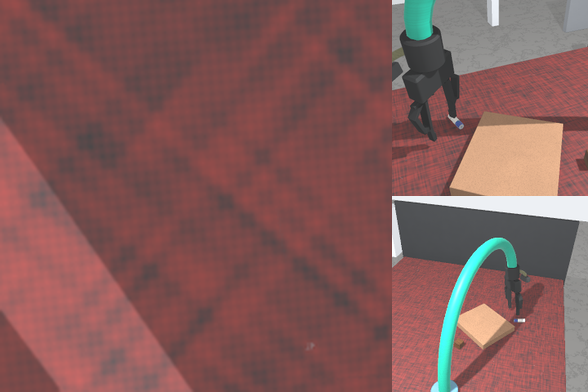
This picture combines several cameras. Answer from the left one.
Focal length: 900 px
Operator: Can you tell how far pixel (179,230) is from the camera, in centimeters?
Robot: 15.4 centimeters
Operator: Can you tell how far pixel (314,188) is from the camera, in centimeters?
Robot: 15.7 centimeters
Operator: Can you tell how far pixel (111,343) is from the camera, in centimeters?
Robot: 15.3 centimeters
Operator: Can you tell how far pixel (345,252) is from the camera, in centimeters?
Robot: 15.9 centimeters
